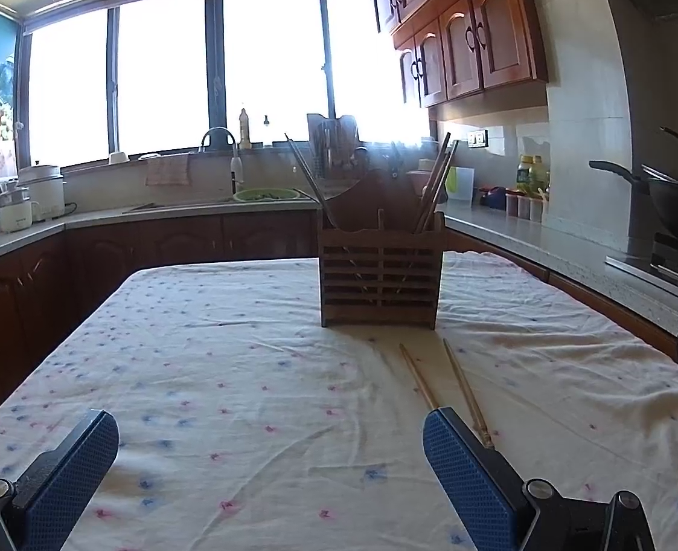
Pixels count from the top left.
What distance is the table at x=225, y=367 from the camera at (centimetres)? 33.5
What's the depth of the point at x=41, y=168 in this frame (centimetres)? 139.1
which of the point at x=239, y=36 and the point at x=89, y=356 does the camera see from farther away point at x=239, y=36
what's the real distance the point at x=89, y=356 to the table at x=225, y=367
I need it in centimetres. 16.0
Guess how far the point at x=371, y=97 is from the lens. I need it in centimetres. 210.1
In this image, which is closer: the point at x=189, y=401 or the point at x=499, y=300? point at x=189, y=401
Can you tell how far the point at x=146, y=532 is from the camera (centimetres)? 14.8
Q: distance between the point at x=371, y=97 and the point at x=189, y=401 (centimetres)? 220.4
